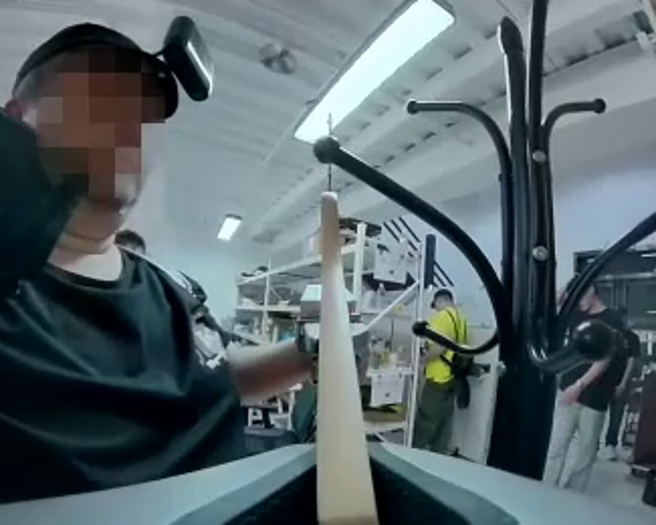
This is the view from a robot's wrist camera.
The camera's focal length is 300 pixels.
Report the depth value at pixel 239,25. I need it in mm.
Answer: 1458 millimetres
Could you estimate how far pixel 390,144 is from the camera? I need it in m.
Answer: 2.437 metres
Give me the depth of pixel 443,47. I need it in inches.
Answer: 59.2 inches
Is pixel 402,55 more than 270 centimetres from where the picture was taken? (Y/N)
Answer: N
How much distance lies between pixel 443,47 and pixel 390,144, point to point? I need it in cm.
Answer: 97.4 centimetres
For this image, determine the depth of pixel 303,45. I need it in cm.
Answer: 160.3 centimetres
